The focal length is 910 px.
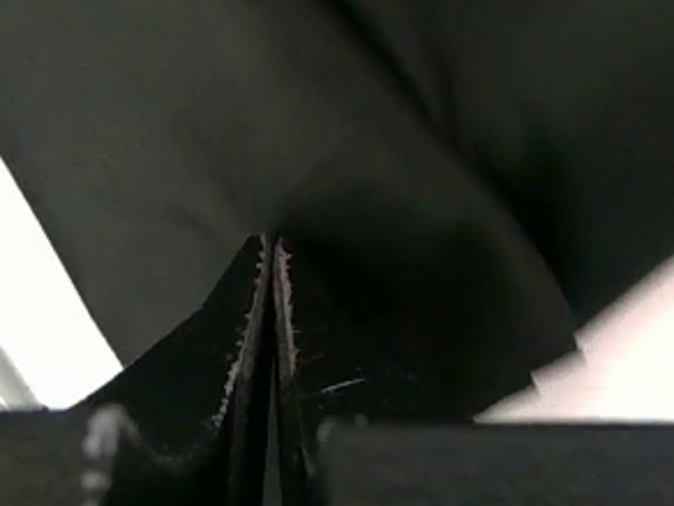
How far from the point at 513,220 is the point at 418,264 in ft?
0.057

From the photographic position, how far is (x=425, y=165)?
15.3cm

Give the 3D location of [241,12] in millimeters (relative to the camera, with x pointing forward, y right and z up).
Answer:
(154, -17, 42)

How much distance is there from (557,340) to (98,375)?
10.1cm

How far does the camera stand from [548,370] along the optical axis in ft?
0.529

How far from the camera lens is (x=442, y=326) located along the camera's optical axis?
160 millimetres

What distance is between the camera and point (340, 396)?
89mm

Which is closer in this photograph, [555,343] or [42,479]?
[42,479]

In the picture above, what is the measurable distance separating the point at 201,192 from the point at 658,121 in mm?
79

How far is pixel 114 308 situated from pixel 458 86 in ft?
0.249

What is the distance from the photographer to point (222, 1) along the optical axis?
0.154 metres

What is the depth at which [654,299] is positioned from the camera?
0.529ft

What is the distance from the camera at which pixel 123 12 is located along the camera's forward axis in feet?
0.521

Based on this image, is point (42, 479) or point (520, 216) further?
point (520, 216)

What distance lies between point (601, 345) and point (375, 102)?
0.058 metres

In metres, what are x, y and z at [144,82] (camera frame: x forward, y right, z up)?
(0.160, -0.035, 0.031)

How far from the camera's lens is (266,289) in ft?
0.411

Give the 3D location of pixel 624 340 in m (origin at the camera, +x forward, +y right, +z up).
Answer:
(0.163, 0.049, -0.015)

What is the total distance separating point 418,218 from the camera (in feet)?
0.505

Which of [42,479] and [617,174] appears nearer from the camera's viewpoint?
[42,479]

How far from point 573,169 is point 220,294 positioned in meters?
0.069
